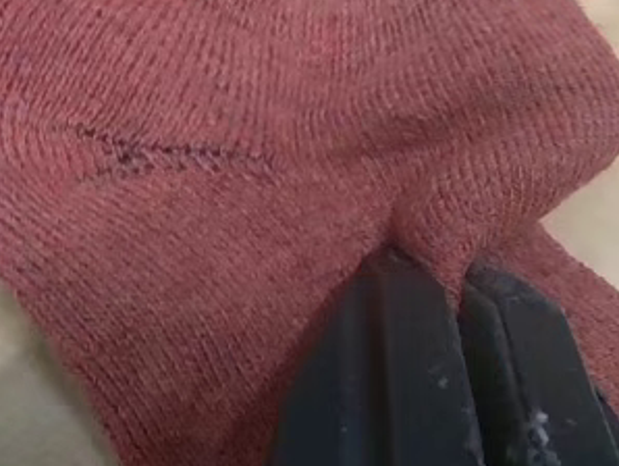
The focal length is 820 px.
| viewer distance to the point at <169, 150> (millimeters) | 104 |
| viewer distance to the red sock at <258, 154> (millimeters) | 106 |
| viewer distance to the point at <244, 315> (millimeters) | 94 |
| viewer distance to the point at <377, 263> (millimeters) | 91 |
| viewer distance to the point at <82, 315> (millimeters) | 92 |
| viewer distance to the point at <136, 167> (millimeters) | 101 |
